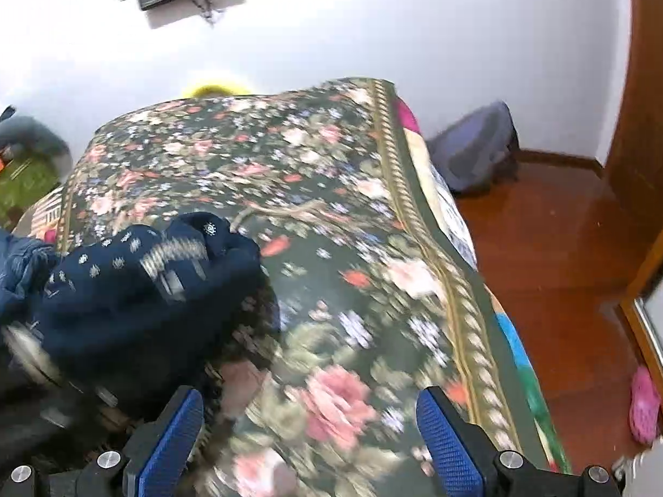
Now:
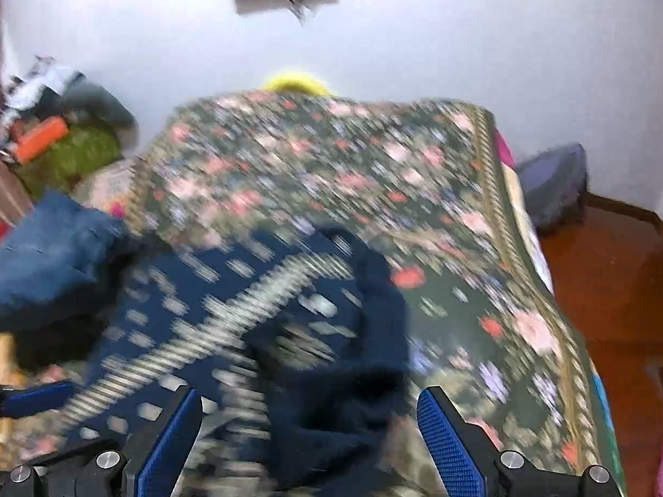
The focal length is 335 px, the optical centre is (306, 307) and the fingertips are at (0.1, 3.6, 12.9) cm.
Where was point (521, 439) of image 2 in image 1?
[392, 382]
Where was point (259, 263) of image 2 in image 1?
[129, 253]
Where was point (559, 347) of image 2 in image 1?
[444, 289]
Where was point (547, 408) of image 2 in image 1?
[427, 350]
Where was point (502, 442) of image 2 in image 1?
[369, 386]
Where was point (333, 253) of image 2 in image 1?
[191, 237]
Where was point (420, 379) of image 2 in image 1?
[282, 336]
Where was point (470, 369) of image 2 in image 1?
[330, 319]
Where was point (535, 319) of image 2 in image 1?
[414, 266]
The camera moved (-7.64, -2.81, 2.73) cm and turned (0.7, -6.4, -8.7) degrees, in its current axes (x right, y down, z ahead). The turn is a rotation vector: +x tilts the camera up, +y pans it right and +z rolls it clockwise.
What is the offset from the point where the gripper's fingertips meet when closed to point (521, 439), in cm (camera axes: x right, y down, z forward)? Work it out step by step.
In image 1: (392, 382)
Lens distortion: too large to triangulate
Depth ≈ 18.7 cm
Right of the camera ≈ 15.2 cm
Down from the camera ≈ 9.3 cm
Offset = (right, down, depth) - fingertips = (15.2, 9.3, 18.7) - (0.1, 3.6, 12.9) = (15.1, 5.7, 5.8) cm
Between the fingers? no
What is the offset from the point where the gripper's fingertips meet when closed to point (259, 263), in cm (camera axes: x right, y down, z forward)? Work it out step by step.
In image 1: (129, 253)
Lens distortion: too large to triangulate
Depth ≈ 19.4 cm
Right of the camera = (x - centre x) × depth / focal length = (259 - 306) × 19.4 / 335 = -2.7 cm
Down from the camera = (y - centre y) × depth / focal length = (263 - 307) × 19.4 / 335 = -2.5 cm
Offset = (right, down, depth) - fingertips = (-2.7, -2.5, 19.4) - (0.1, 3.6, 12.9) = (-2.8, -6.1, 6.5) cm
Between the fingers? no
